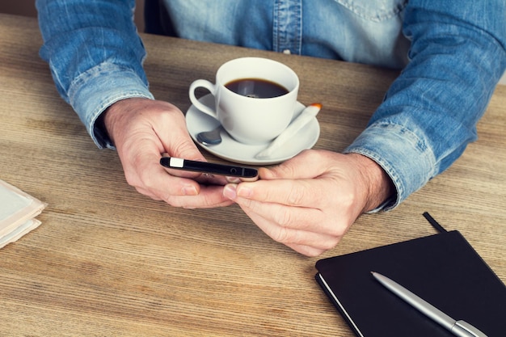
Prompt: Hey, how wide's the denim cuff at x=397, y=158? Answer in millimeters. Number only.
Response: 98

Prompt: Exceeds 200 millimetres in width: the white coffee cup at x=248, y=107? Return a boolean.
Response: False

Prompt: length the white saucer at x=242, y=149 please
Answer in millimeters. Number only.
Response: 142

